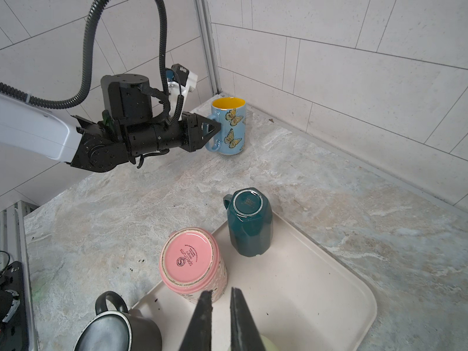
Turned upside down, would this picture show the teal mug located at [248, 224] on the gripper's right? no
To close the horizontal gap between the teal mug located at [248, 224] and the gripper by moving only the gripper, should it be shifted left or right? right
